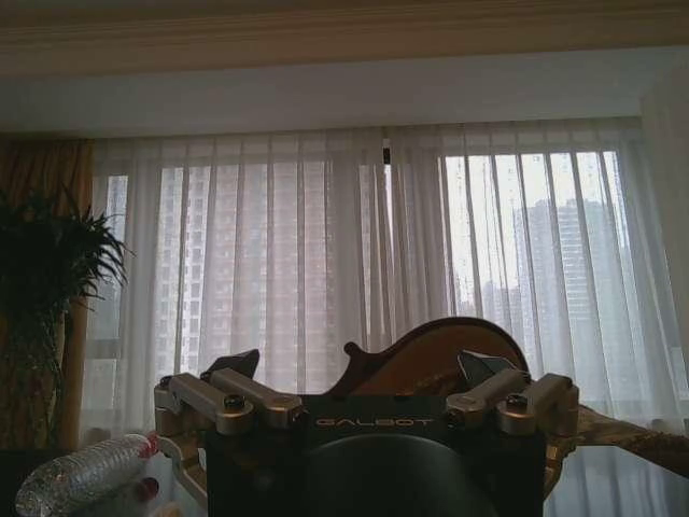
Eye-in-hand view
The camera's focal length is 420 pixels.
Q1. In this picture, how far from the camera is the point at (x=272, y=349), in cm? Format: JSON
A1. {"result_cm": 255.8}

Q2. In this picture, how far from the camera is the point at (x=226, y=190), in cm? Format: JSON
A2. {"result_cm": 276.5}

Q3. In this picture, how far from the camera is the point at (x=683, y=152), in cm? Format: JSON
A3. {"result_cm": 193.9}

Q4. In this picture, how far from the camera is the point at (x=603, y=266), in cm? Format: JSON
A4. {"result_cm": 256.4}

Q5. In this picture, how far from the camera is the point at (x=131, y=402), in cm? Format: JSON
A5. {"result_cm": 255.3}

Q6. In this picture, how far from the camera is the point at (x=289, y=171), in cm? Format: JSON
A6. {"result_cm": 277.0}

